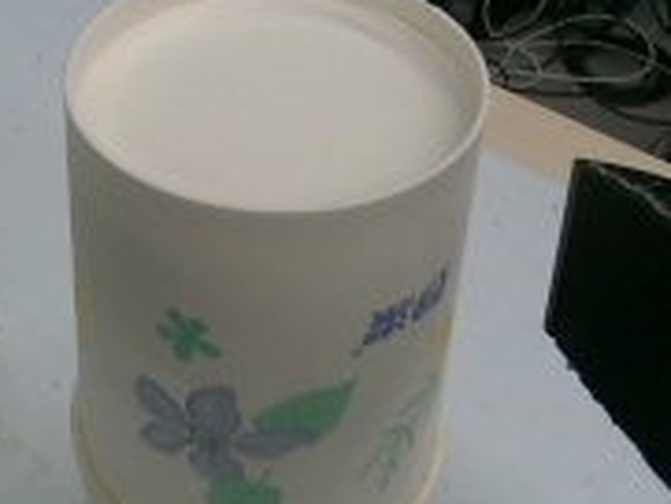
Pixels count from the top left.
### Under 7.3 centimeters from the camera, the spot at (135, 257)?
no

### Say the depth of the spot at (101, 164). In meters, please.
0.090

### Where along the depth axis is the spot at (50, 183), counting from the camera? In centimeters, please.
33.8

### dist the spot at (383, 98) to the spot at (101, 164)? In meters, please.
0.037

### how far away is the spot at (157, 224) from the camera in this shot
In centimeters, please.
9.0

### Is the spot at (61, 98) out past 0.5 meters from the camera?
no

